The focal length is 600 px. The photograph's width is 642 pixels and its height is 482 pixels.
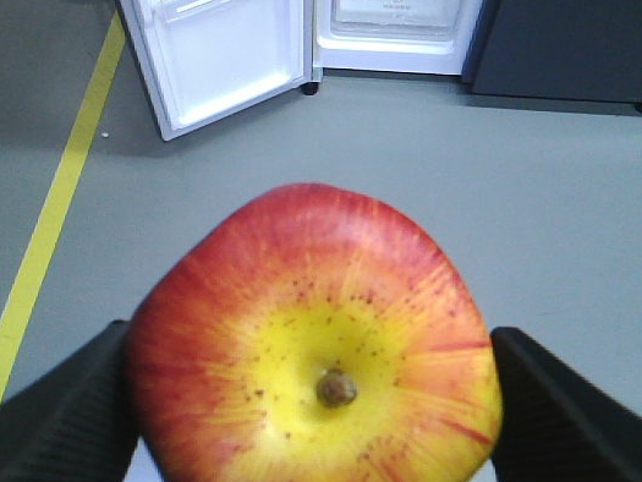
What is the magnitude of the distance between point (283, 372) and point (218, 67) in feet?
4.034

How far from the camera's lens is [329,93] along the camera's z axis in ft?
4.867

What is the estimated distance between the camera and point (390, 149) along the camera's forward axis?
4.581 feet

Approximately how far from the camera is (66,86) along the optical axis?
148.6 centimetres

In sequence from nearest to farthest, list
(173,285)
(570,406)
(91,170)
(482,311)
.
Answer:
(570,406)
(173,285)
(482,311)
(91,170)

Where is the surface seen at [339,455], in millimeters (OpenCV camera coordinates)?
(3, 35, 99)

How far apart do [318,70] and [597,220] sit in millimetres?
723

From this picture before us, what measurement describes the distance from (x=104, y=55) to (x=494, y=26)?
0.964 metres

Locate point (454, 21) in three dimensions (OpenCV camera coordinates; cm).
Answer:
(31.3, -51.7, 140.4)

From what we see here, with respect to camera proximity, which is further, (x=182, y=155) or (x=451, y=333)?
(x=182, y=155)

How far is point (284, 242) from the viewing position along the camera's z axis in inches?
4.27

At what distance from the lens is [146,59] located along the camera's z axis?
3.688ft

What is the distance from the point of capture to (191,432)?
9.9 centimetres

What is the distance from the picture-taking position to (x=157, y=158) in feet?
4.513

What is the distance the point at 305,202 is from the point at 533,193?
131.9cm

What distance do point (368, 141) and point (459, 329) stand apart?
1.326m

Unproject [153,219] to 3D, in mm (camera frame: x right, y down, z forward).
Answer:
(-360, -46, 1294)

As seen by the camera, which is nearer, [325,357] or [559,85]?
[325,357]

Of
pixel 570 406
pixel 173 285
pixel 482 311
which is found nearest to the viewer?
pixel 570 406

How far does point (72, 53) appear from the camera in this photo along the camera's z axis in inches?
60.80

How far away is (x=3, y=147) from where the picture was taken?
1.389 metres

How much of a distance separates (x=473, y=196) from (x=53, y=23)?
3.903 feet

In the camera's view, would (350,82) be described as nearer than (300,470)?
No
